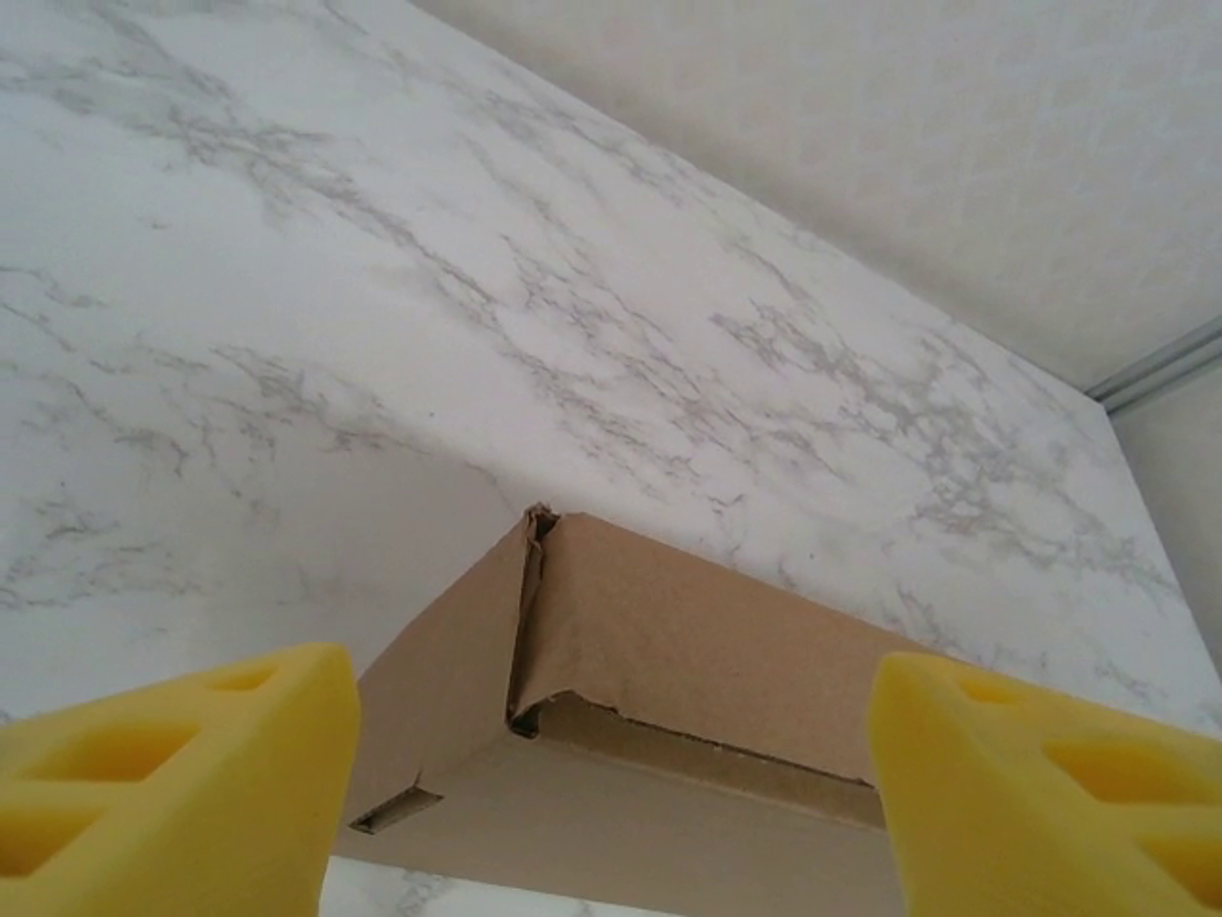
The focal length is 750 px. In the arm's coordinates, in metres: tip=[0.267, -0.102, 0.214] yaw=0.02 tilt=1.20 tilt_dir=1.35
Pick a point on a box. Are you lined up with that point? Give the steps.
Box: pixel (617, 721)
Where the gripper would land if it went straight down: (283, 856)
Gap right in the picture ≈ 0.022 m
Gap up in the picture ≈ 0.008 m
Picture right, in the arm's axes = (cos(yaw), sin(yaw)) = (cos(0.02), sin(0.02)) = (1.000, 0.020)
Picture up, in the arm's axes = (-sin(yaw), cos(yaw)) = (-0.020, 1.000)
Move = gap right · picture right + gap up · picture up = 0.022 · (1.000, 0.020) + 0.008 · (-0.020, 1.000) = (0.022, 0.008) m
Target = tip + move = (0.267, -0.102) + (0.022, 0.008) = (0.289, -0.094) m
Length of the move = √(0.022² + 0.008²) = 0.023 m
Lined up (within 0.02 m)? 0.023 ≥ 0.02, so no
